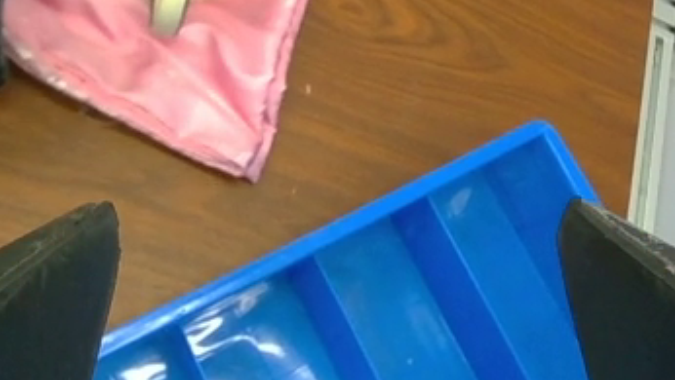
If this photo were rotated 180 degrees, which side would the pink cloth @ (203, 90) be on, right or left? right
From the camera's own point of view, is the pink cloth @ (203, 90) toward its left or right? left
